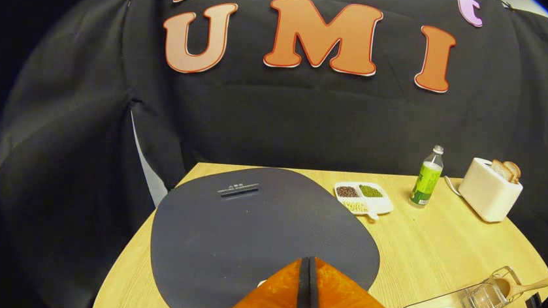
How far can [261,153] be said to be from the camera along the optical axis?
2.540 ft

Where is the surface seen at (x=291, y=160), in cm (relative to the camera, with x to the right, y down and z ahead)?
(6.5, 2.9, 77.0)

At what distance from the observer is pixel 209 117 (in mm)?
738

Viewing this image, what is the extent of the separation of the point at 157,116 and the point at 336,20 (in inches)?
31.68

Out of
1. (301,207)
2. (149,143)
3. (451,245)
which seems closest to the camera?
(301,207)

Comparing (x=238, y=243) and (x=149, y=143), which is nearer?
(x=238, y=243)

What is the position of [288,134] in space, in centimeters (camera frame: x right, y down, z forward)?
(4.9, -7.9, 72.3)

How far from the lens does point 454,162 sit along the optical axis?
2.147 ft

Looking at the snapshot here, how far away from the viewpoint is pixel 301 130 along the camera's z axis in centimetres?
70.8

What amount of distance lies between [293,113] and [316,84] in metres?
0.133

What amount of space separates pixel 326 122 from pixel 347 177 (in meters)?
0.224

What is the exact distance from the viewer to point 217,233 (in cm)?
19.4

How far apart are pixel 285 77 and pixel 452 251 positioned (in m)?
0.725

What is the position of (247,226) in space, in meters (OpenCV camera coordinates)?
(-0.029, 0.084, 0.204)

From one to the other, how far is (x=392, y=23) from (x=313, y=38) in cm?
28.4

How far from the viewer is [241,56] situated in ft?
2.018

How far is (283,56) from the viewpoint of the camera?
598 mm

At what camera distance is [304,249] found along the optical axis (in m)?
0.171

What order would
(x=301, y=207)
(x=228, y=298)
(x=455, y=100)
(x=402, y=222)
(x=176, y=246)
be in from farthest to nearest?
1. (x=455, y=100)
2. (x=402, y=222)
3. (x=301, y=207)
4. (x=176, y=246)
5. (x=228, y=298)

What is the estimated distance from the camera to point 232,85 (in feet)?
2.191

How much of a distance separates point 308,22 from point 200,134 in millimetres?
593

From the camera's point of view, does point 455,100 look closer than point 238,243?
No

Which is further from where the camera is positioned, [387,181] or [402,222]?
[387,181]
